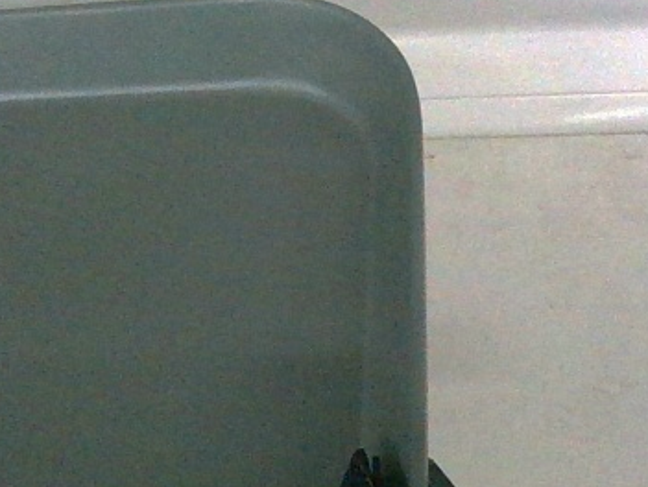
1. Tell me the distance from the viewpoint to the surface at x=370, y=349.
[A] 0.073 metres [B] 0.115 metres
B
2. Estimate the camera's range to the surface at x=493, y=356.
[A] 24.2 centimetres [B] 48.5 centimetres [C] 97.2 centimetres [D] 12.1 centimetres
A
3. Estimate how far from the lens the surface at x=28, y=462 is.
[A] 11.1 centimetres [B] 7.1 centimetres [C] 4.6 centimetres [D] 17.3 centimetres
A
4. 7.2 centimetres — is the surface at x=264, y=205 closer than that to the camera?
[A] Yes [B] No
B
